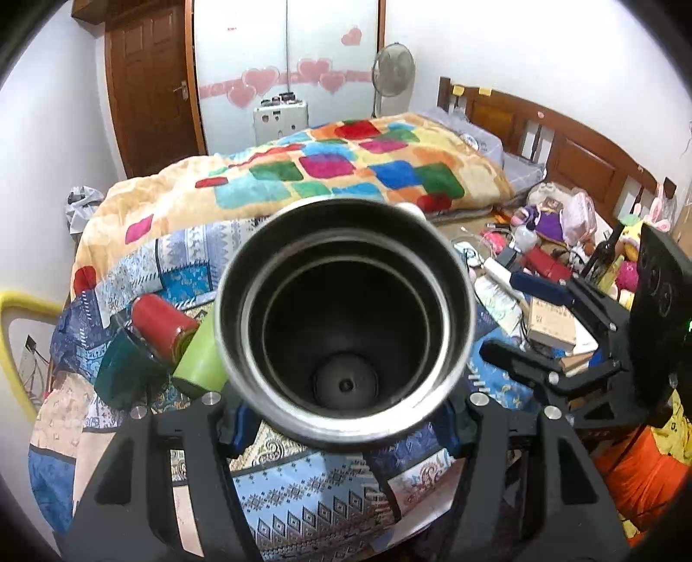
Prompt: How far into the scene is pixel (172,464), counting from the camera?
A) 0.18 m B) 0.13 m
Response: A

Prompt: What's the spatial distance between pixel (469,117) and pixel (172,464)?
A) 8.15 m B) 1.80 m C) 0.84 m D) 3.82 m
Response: B

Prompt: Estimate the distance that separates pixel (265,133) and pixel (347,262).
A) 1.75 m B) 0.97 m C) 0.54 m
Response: A

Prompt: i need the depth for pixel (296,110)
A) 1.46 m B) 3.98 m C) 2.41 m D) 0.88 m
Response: A

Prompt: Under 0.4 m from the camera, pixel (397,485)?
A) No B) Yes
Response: B

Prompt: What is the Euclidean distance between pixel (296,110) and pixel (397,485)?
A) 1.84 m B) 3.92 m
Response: A

